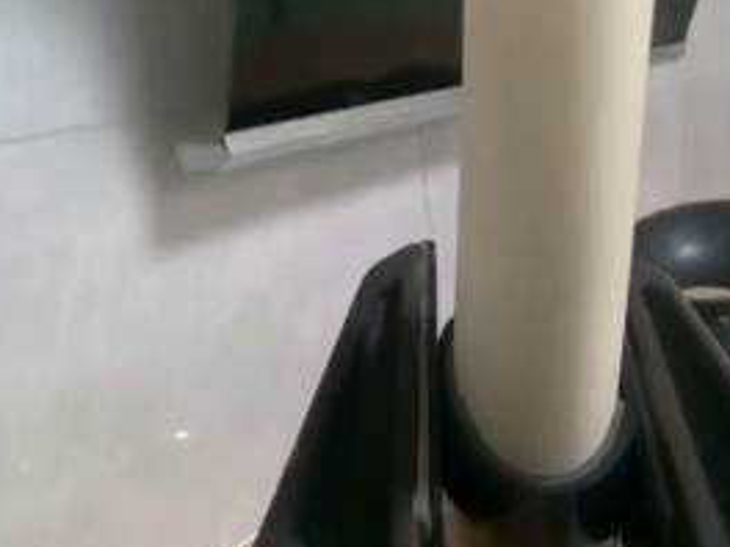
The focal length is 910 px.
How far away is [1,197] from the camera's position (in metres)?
0.61

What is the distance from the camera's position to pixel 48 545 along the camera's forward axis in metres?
0.67

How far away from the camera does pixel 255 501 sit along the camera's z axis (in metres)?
0.82

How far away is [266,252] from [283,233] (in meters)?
0.03

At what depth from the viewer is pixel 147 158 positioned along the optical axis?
2.275ft

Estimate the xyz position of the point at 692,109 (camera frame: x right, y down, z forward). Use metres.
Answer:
(0.510, -0.256, 1.354)

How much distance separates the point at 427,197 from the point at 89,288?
1.363 feet

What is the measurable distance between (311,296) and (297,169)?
12.1cm

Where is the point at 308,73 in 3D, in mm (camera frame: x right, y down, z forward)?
(-39, -146, 667)

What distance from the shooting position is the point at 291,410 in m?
0.85

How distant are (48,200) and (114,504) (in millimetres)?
242

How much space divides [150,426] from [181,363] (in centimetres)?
5.6

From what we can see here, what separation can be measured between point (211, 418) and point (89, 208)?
21.5 centimetres

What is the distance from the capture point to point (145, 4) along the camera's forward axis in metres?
0.68

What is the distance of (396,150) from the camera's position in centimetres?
91.7

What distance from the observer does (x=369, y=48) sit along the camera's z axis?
0.70m

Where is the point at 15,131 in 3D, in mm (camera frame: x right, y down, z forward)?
(-226, -92, 610)

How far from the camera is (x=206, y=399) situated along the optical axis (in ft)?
2.51
